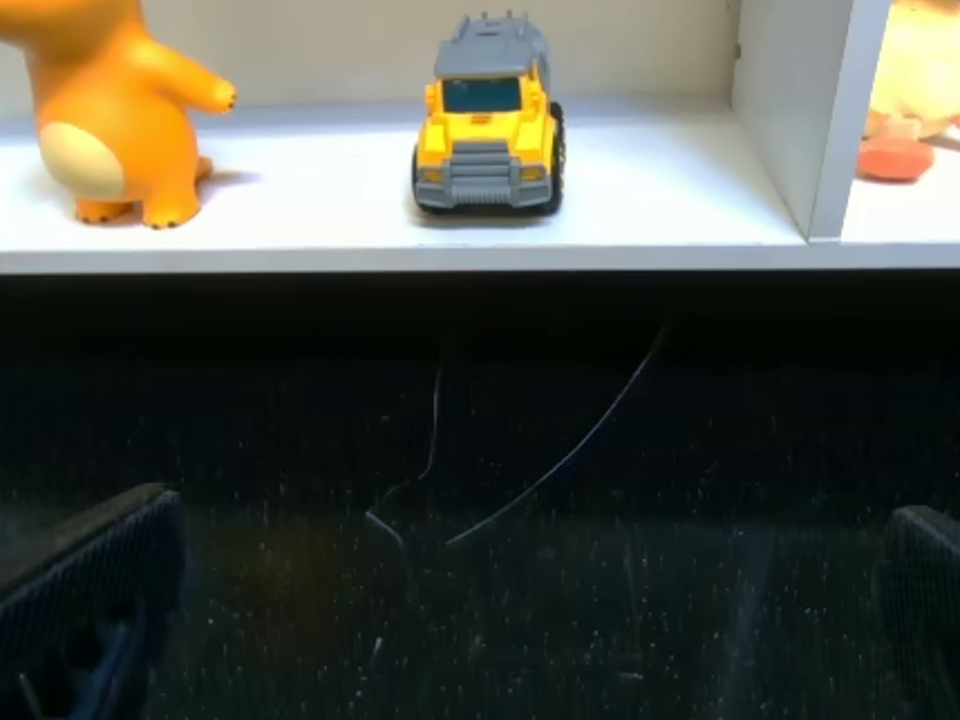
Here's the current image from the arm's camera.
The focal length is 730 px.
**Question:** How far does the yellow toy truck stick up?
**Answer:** around 7.2 centimetres

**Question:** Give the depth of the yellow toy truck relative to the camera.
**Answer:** around 28.9 centimetres

